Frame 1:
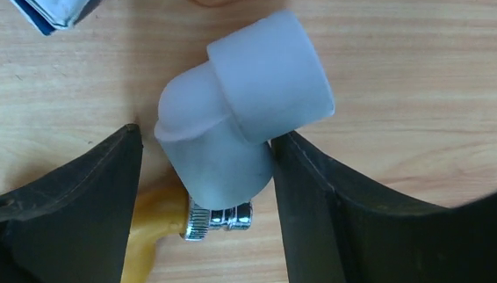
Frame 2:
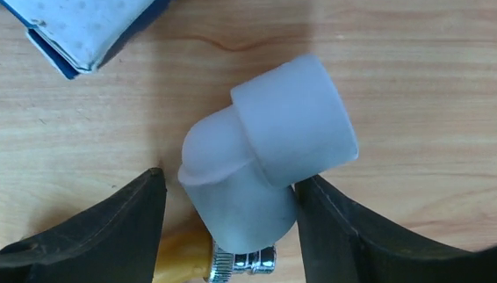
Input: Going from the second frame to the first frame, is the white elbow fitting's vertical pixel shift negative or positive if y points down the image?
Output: negative
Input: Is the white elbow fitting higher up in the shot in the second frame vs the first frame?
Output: no
